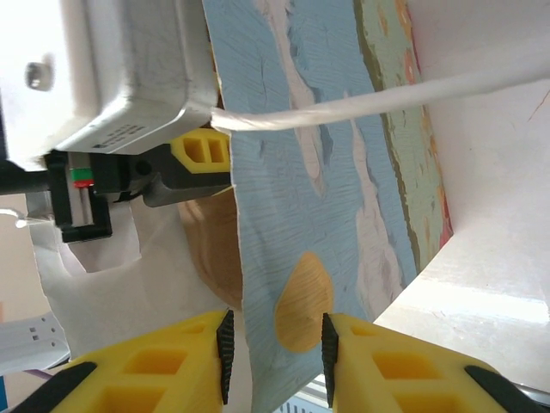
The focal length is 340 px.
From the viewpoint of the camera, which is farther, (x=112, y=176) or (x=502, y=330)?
(x=502, y=330)

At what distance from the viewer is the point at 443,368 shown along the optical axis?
63 millimetres

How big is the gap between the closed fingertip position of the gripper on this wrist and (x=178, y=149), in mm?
80

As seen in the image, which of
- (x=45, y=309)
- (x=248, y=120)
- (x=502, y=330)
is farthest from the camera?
(x=45, y=309)

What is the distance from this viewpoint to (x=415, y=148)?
0.777 ft

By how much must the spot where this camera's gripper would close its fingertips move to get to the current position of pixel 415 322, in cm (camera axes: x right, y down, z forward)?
(13.4, 7.6, 22.6)

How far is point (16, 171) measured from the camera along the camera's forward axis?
119 mm

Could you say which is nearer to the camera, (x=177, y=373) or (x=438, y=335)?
(x=177, y=373)

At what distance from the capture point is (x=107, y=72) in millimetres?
63

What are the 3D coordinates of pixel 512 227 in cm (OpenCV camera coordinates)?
(19.0, 1.7, 26.6)

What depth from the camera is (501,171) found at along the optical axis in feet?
0.87

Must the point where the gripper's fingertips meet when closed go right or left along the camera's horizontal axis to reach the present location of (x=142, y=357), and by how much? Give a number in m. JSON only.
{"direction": "left", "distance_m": 0.028}

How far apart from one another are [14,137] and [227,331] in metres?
0.07

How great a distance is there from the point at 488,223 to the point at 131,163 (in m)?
0.28

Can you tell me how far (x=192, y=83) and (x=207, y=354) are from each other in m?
0.06

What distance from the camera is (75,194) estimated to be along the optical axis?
0.383 ft

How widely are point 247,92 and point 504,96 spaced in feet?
0.82

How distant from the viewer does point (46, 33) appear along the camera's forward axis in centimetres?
6.2

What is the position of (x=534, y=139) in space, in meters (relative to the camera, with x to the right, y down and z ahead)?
(0.196, -0.050, 0.251)

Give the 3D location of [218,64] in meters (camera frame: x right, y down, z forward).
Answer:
(-0.015, -0.038, 0.092)

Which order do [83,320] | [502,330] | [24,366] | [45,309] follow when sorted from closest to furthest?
[83,320]
[502,330]
[24,366]
[45,309]

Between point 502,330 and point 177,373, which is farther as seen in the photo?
point 502,330

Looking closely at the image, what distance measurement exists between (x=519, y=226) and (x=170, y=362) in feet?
0.94

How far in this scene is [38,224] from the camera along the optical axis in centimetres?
15.4

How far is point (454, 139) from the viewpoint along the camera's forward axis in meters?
0.28

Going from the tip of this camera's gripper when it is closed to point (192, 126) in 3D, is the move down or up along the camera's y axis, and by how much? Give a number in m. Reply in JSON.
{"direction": "up", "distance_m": 0.054}
